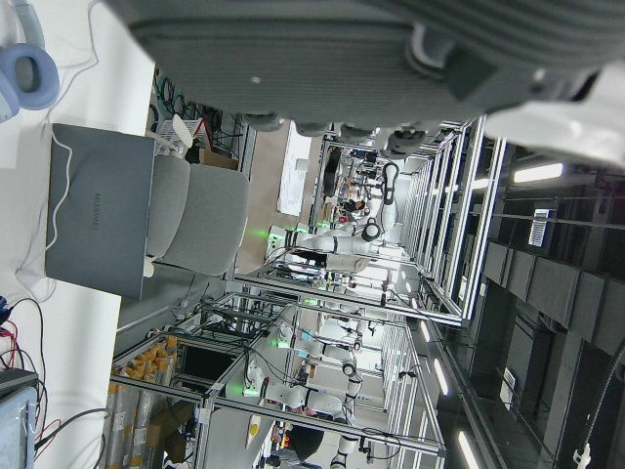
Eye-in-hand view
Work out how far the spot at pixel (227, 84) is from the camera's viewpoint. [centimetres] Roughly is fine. About 11 cm.
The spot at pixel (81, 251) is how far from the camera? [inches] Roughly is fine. The camera is 35 in from the spot at pixel (81, 251).
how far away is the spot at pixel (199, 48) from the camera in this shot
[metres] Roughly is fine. Roughly 0.10 m.
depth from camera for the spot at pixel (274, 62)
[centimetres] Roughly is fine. Depth: 10 cm.
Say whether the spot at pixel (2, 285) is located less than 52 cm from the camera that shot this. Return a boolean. False
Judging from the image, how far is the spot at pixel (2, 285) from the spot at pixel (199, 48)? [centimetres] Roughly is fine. I get 92 cm.
